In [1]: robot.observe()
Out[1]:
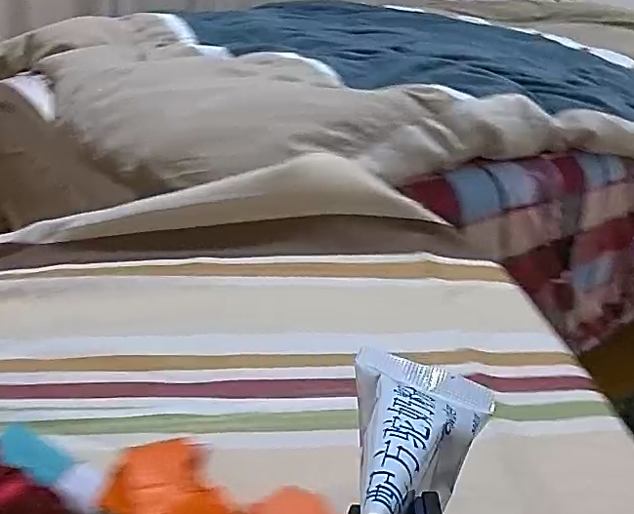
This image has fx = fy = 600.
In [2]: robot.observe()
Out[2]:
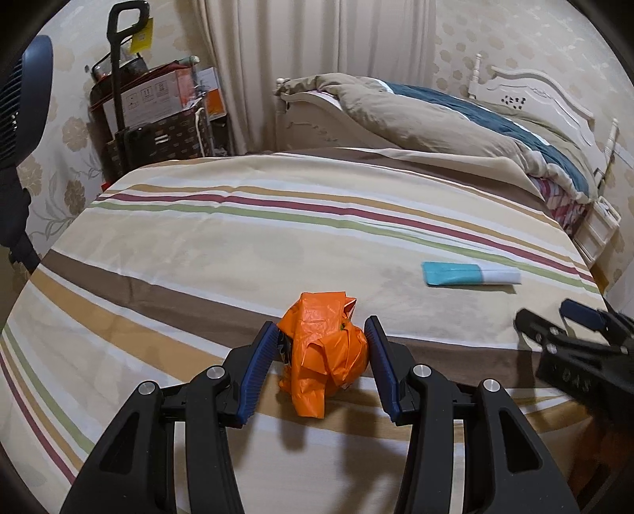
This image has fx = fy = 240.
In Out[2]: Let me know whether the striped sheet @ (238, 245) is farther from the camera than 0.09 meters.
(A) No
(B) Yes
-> (B)
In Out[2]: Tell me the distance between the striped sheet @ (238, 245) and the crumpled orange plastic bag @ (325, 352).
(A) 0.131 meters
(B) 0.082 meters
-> (A)
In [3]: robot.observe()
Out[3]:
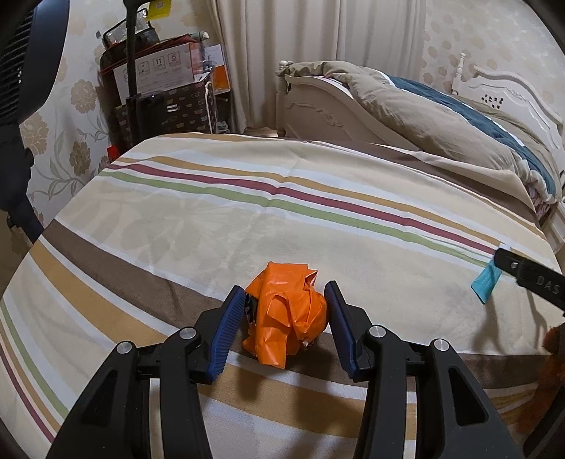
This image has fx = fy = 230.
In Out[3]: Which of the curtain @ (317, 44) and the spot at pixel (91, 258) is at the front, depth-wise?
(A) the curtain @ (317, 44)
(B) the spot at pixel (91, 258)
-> (B)
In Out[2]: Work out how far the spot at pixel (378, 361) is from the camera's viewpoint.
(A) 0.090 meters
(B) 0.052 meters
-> (A)
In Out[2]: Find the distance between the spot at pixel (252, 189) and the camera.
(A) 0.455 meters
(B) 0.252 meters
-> (B)
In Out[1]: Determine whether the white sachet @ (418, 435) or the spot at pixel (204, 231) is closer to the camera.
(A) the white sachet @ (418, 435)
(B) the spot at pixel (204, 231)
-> (A)
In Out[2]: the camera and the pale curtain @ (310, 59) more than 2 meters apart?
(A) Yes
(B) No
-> (B)
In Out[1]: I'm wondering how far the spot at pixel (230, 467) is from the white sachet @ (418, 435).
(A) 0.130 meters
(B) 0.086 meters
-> (A)
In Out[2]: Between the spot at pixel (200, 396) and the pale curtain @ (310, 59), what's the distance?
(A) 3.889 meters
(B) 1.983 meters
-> (B)
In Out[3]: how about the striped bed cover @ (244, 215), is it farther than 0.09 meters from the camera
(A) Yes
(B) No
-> (A)
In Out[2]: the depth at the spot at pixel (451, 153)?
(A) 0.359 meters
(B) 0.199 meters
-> (A)
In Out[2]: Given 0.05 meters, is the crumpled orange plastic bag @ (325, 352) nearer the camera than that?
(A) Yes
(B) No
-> (B)
